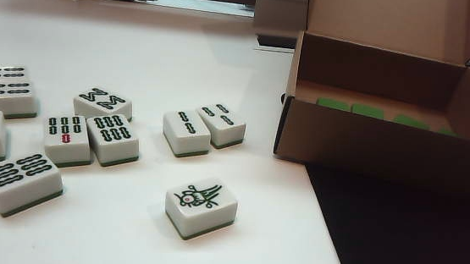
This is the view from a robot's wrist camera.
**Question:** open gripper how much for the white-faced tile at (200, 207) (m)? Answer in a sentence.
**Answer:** A grasp on the white-faced tile at (200, 207) requires a jaw opening of about 0.047 meters.

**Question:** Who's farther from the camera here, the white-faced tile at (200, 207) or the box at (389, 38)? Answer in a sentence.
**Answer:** Between the white-faced tile at (200, 207) and the box at (389, 38), the more distant from the lens is the box.

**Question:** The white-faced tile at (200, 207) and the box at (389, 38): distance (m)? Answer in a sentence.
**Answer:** In the real scene, the white-faced tile at (200, 207) and the box at (389, 38) are separated by 0.356 meters, point to point.

